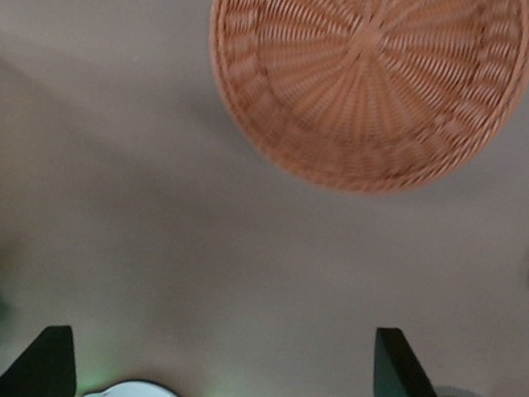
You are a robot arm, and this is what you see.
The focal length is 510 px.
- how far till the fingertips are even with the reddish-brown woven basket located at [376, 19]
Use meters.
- Roughly 0.365 meters ahead of the tips.
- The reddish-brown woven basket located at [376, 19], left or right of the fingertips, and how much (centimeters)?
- Estimate: 12.1 centimeters to the right.
